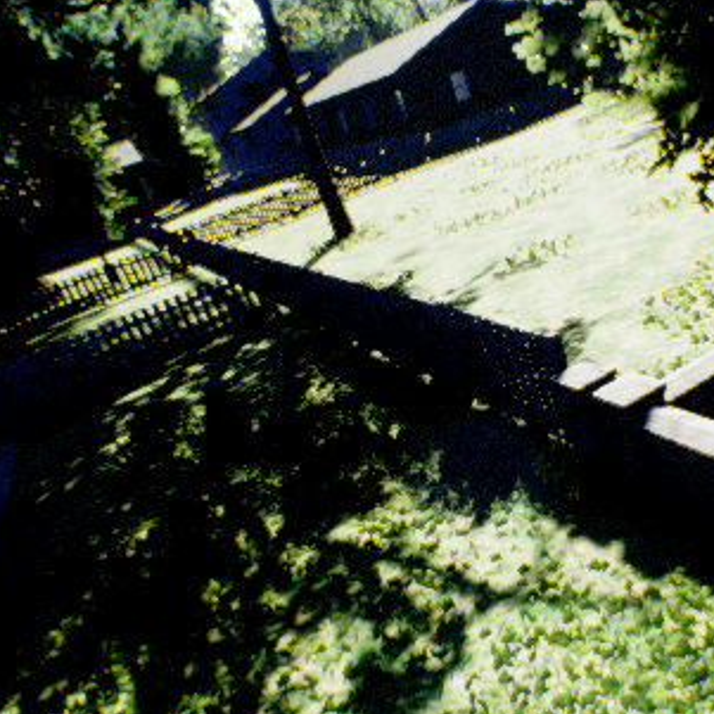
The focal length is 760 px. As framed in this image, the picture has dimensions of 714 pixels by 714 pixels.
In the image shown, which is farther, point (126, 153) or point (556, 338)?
point (126, 153)

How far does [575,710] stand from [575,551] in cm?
159

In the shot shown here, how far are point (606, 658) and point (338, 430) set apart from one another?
567cm

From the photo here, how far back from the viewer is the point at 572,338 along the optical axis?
10.1 meters

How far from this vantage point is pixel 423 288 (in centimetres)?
1534

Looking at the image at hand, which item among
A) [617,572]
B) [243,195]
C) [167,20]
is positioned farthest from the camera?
[167,20]

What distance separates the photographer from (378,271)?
59.8ft

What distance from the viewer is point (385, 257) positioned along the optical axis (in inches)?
767

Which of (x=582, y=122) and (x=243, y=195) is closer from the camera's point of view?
(x=582, y=122)

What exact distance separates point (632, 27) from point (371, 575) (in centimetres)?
485

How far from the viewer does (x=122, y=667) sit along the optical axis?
703 cm

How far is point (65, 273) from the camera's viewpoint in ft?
149

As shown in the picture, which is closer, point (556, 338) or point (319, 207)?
point (556, 338)

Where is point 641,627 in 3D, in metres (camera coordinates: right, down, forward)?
(1.93, 1.84, 4.94)

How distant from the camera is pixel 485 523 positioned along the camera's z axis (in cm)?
686

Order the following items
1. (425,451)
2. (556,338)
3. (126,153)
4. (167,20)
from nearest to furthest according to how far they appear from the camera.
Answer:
(556,338)
(425,451)
(126,153)
(167,20)

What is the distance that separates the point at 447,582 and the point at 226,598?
2.23m

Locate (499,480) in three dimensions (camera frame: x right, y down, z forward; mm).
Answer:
(1419, 1214, 7364)

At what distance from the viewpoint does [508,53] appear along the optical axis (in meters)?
41.6

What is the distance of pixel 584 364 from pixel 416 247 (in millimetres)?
12919

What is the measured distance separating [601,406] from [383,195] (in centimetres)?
2592

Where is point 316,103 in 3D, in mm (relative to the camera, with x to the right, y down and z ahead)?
(-2463, -17010, 51622)

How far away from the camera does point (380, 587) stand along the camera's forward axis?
21.5 ft
